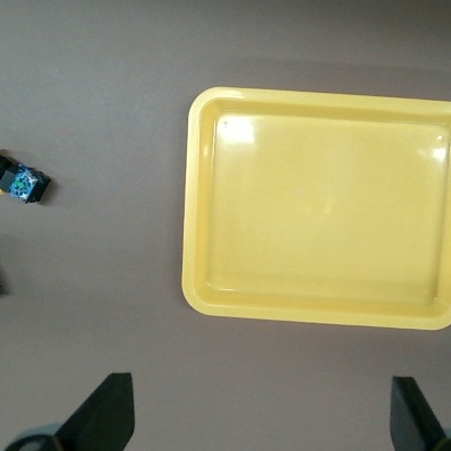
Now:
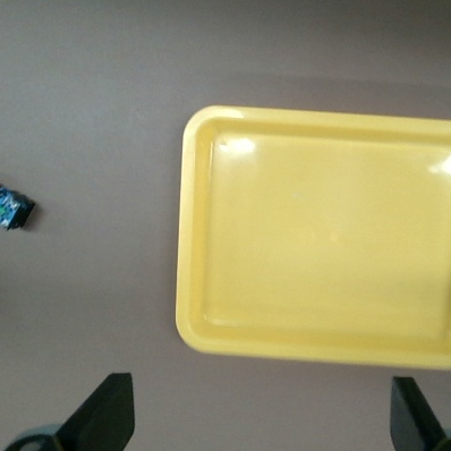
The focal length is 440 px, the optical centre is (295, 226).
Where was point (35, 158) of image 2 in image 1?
[51, 136]
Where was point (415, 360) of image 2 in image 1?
[403, 323]
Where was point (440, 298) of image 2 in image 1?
[426, 266]
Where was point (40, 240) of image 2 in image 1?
[55, 213]
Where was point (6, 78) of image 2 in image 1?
[23, 62]
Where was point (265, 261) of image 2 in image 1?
[264, 232]
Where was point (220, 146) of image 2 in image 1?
[222, 125]
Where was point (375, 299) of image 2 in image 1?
[366, 267]
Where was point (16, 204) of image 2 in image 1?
[34, 179]
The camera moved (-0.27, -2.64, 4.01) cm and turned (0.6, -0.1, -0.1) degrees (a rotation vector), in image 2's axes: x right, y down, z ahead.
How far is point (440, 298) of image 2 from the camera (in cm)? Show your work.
Same point in image 1: (426, 266)
Lens distortion: small
Without the rotation = (426, 266) rotated by (-0.6, 0.1, 0.1) degrees = (427, 271)
Shift in y = 271 - 298 = -27 px
Pixels from centre = 271 - 226 = 45 px
Depth = (focal length * move down - pixels from centre * move ahead) / shift = (440 * (-2.64) - 45 * 4.01) / (-27) = (-1161.6 - 180.45) / (-27) = -1342.05 / (-27) = 49.7 cm
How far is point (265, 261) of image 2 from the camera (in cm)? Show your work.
Same point in image 1: (264, 232)
Lens distortion: small
Without the rotation = (264, 232) rotated by (-0.6, 0.1, 0.1) degrees = (265, 237)
Shift in y = 237 - 261 = -24 px
Pixels from centre = 237 - 226 = 11 px
Depth = (focal length * move down - pixels from centre * move ahead) / shift = (440 * (-2.64) - 11 * 4.01) / (-24) = (-1161.6 - 44.11) / (-24) = -1205.71 / (-24) = 50.2 cm
